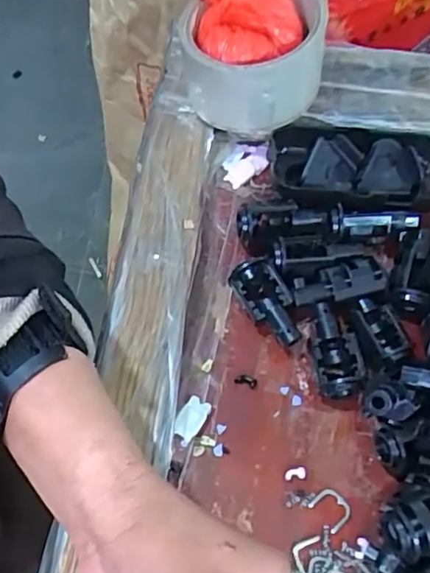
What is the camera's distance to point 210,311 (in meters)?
0.337

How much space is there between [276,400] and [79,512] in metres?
0.140

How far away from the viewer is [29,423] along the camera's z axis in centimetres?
22.5

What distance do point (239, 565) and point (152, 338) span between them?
5.36 inches

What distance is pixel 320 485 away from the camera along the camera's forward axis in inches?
11.61

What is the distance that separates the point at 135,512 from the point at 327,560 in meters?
0.125

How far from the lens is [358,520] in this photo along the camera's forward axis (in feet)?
0.947

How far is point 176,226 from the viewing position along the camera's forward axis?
346mm

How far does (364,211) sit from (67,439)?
0.225 metres

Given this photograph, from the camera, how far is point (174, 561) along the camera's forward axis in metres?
0.191

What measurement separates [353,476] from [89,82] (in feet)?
4.450

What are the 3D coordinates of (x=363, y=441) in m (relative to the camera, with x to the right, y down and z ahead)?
(0.080, 0.085, 0.311)

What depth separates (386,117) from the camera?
1.262ft

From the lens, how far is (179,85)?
39.7 cm

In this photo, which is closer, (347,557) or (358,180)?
(347,557)

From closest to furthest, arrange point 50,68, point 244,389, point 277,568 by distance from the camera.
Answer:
point 277,568, point 244,389, point 50,68

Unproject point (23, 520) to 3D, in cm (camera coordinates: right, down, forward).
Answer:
(-13.3, 16.2, 37.2)

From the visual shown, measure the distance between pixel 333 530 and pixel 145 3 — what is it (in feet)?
2.263

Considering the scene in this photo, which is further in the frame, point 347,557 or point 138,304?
point 138,304

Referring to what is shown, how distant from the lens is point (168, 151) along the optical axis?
37.8cm

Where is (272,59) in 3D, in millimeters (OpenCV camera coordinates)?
(32, -129, 340)

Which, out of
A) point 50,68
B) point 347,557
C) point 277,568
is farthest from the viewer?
point 50,68

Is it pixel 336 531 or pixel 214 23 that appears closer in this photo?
pixel 336 531
